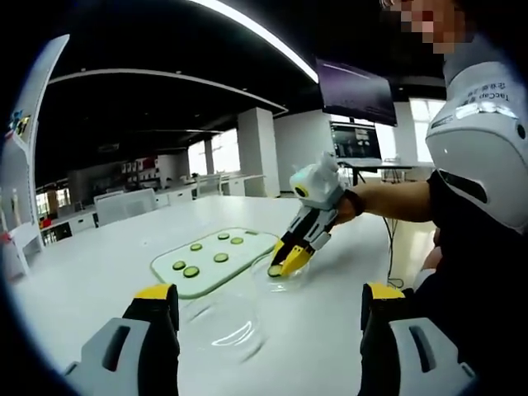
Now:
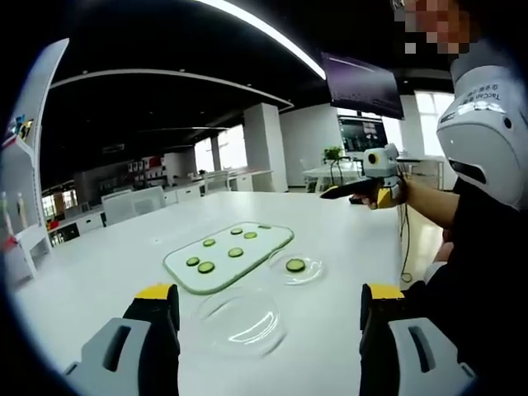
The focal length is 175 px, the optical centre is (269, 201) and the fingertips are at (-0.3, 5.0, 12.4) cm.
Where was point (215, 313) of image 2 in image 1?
[197, 318]
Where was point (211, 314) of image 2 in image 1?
[193, 319]
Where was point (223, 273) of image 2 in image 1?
[208, 278]
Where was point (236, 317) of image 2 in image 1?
[217, 322]
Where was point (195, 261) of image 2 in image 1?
[181, 265]
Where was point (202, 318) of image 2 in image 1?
[185, 321]
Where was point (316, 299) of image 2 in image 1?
[298, 306]
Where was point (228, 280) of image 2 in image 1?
[212, 285]
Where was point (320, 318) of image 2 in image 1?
[301, 326]
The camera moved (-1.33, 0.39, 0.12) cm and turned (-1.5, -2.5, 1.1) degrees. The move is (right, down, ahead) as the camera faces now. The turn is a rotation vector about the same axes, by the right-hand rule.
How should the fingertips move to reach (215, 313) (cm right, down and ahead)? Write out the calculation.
In image 1: (197, 318)
Lens distortion: too large to triangulate
Depth by eye ≈ 19.3 cm
Right of the camera ≈ -7.2 cm
Down from the camera ≈ 15.2 cm
From the fingertips = (right, down, depth) - fingertips = (-7.2, 15.2, 19.3) - (-0.3, 5.0, 12.4) = (-6.9, 10.2, 6.9) cm
Would closing now pinch that exact spot? no
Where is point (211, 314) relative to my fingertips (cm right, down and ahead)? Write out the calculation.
In image 1: (193, 319)
Lens distortion: too large to triangulate
Depth by eye ≈ 19.1 cm
Right of the camera ≈ -7.8 cm
Down from the camera ≈ 15.3 cm
From the fingertips = (right, down, depth) - fingertips = (-7.8, 15.3, 19.1) - (-0.3, 5.0, 12.4) = (-7.5, 10.3, 6.7) cm
Would closing now pinch that exact spot? no
